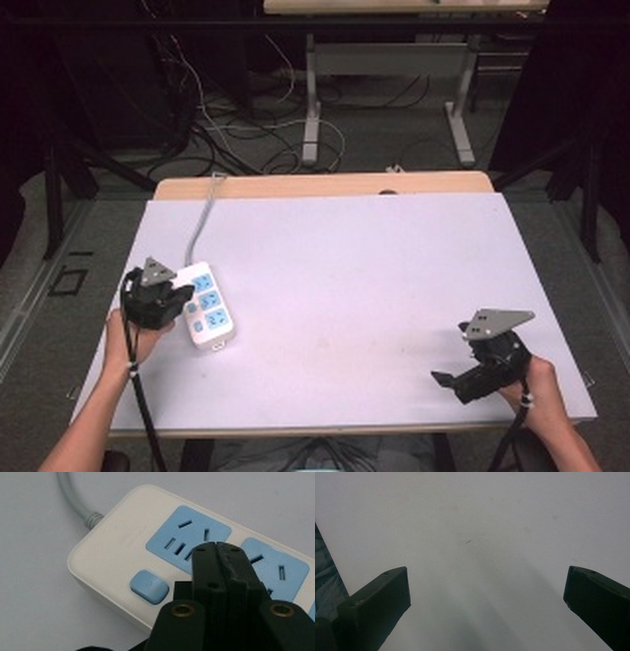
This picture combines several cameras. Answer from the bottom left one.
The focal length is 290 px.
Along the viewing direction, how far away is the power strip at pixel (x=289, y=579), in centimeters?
12.4 cm
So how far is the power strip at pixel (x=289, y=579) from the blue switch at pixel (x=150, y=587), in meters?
0.065 m
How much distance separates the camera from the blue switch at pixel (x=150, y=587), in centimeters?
13.5 cm
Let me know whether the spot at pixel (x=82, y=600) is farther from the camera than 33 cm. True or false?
False
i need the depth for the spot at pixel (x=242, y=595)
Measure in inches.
3.0 in
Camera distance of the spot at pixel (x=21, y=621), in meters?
0.176 m
